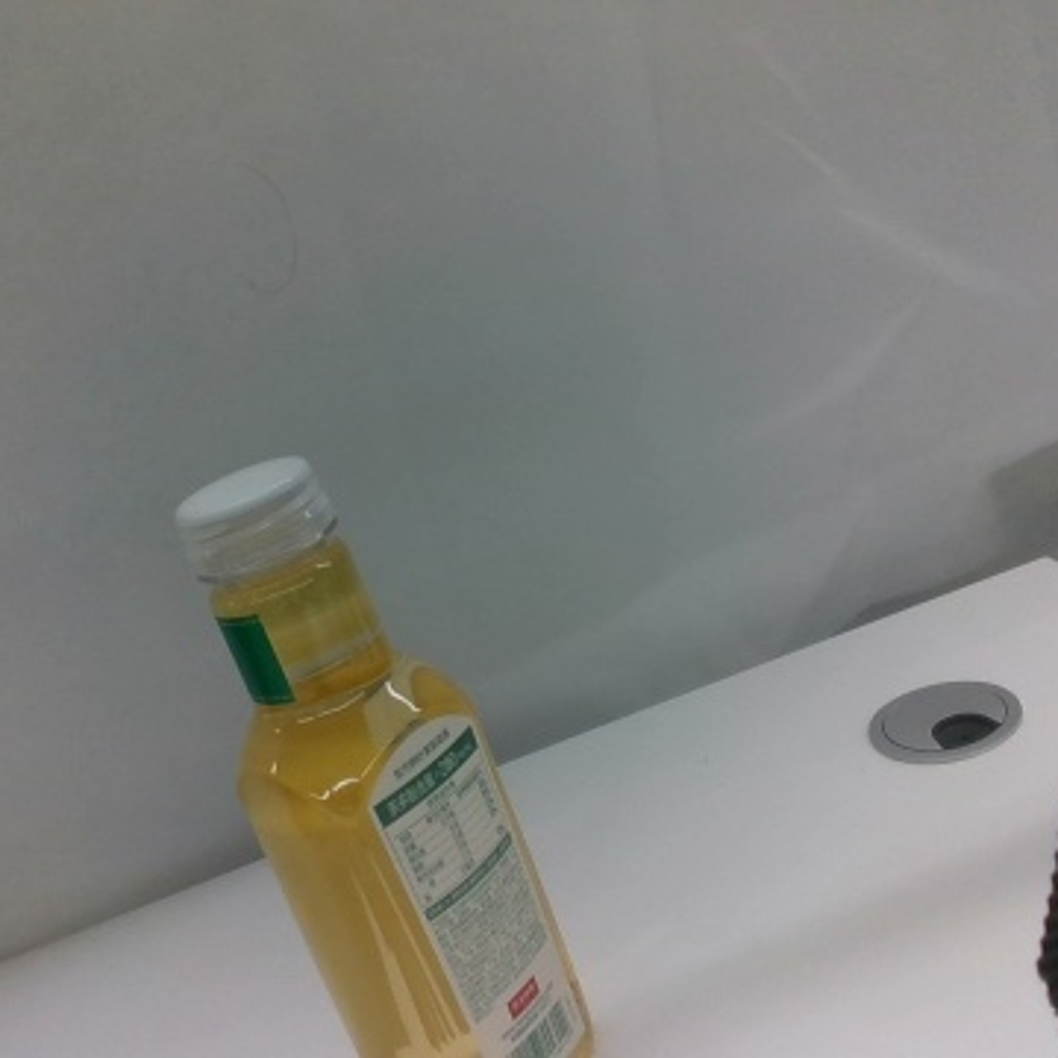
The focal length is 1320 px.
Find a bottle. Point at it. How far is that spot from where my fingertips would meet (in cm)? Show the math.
Where the fingertips would meet: at (523, 894), depth ≈ 11.9 cm
Bottle: at (374, 794), depth ≈ 34.4 cm
Ahead = object depth − fingertip depth = 34.4 − 11.9 = 22.5 cm
Right of the fingertips ≈ -2.5 cm
Down from the fingertips ≈ 3.5 cm
Distance = √(ahead² + right² + down²) = √(22.5² + (-2.5)² + 3.5²) = 22.9 cm
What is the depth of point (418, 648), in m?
0.60
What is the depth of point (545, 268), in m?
0.57
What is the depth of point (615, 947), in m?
0.45
